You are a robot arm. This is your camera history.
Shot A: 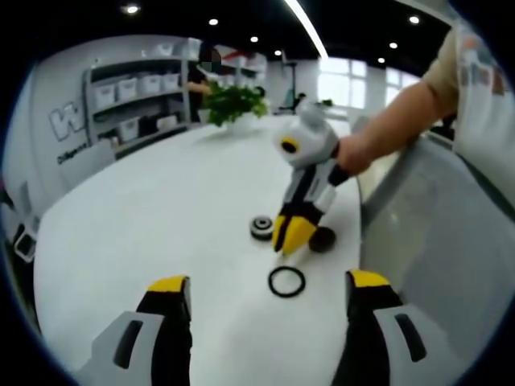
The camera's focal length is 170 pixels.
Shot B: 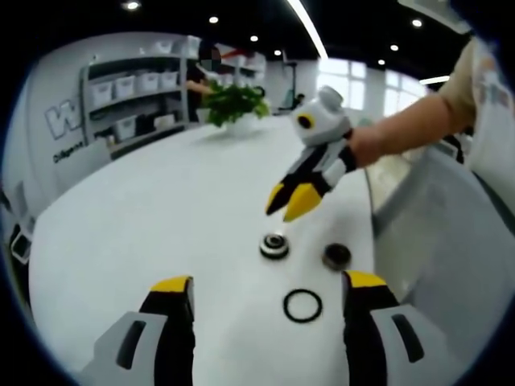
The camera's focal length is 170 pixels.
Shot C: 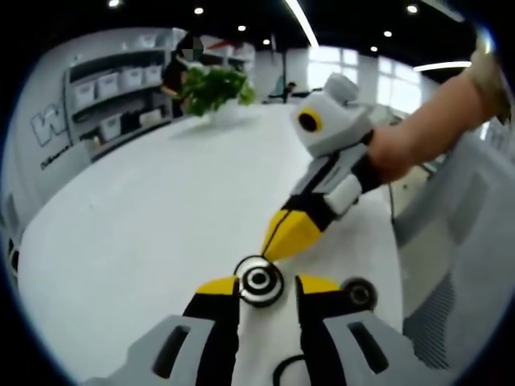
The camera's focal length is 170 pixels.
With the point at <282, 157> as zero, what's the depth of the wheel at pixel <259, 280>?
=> -258 millimeters
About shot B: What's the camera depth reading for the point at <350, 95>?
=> 3697 millimeters
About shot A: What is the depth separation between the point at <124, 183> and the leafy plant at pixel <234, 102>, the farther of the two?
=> 277 millimeters
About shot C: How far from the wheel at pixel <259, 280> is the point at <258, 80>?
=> 5272 millimeters
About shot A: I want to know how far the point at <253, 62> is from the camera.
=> 3375 millimeters
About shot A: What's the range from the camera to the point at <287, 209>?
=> 235 millimeters
